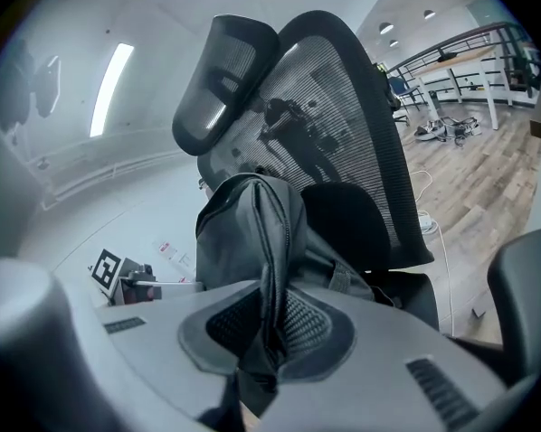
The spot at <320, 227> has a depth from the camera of 29.2 cm.
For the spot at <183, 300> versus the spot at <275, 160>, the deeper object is the spot at <275, 160>.
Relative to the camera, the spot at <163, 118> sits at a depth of 259.5 cm.
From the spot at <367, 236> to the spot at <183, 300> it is 30.1 cm.
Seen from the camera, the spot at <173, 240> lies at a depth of 240.7 cm.
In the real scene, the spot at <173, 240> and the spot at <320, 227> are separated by 299.1 cm, point to point.
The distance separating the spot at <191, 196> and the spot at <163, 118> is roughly 227.0 cm.
